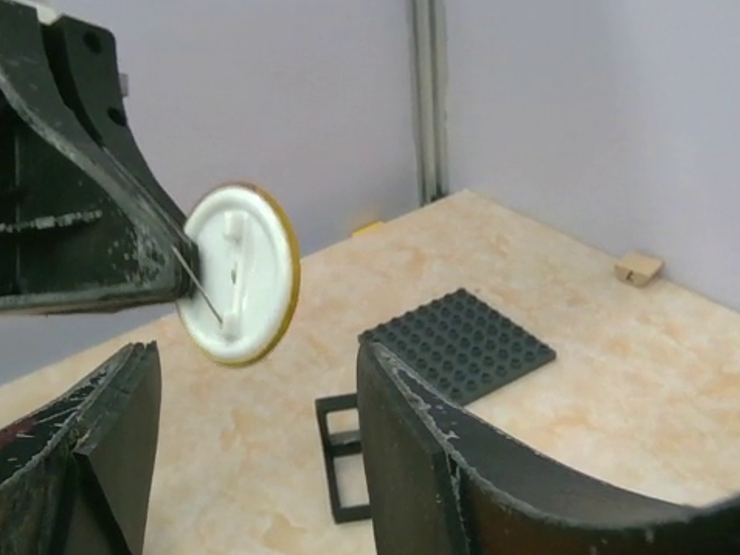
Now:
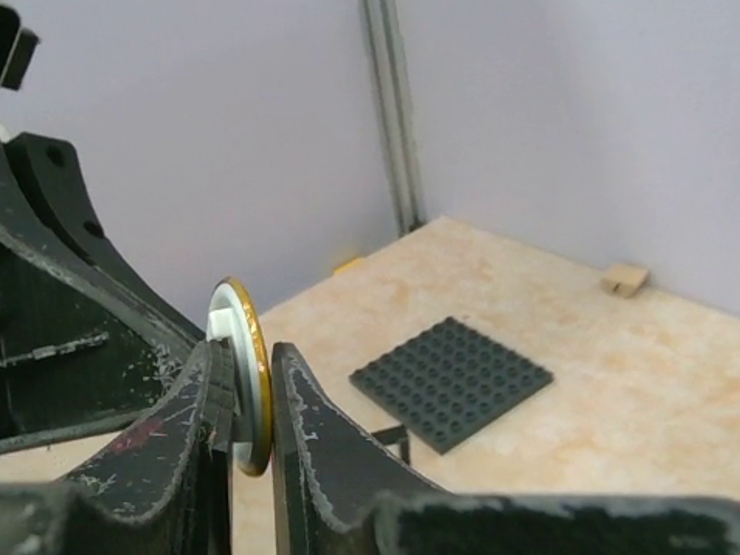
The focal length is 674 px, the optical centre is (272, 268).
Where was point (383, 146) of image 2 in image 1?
[415, 114]
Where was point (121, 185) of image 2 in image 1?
[153, 128]
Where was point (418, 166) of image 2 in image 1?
[446, 137]
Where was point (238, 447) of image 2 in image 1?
moved
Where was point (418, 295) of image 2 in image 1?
[433, 264]
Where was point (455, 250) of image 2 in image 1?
[474, 224]
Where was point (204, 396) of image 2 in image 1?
on the gripper
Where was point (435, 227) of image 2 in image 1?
[457, 199]
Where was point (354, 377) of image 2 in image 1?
[363, 337]
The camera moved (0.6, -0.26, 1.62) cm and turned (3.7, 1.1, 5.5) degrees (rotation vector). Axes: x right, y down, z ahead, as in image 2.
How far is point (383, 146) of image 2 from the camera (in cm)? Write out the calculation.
Match in image 1: (415, 114)
Lens distortion: small
Corrected for the turn = (415, 114) rotated by (-3.7, -1.1, -5.5) degrees = (387, 148)
Parallax in x = 387 − 383 = 4 px, too small to triangulate
Depth ≈ 87.5 cm
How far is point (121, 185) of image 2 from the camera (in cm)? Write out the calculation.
Match in image 1: (153, 128)
Lens distortion: small
Corrected for the turn = (153, 128) rotated by (-3.7, -1.1, -5.5) degrees = (130, 185)
Parallax in x = 130 − 121 = 9 px, too small to triangulate
Depth ≈ 70.9 cm
